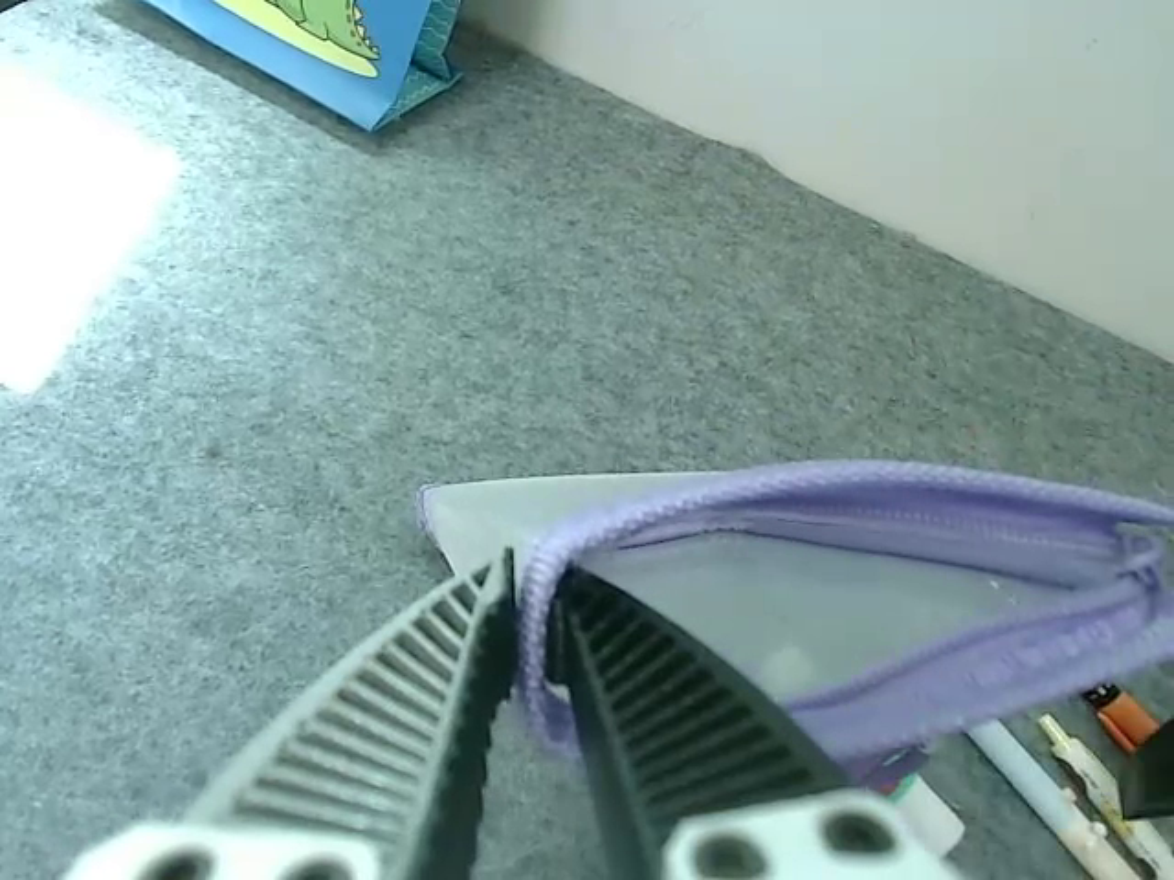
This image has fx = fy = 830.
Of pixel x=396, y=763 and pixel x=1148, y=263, pixel x=396, y=763 is higher.
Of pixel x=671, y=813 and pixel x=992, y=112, pixel x=992, y=112 is lower.
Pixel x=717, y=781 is 192 mm above the table.
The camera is 278 mm above the table.
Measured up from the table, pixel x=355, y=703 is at 176 mm.
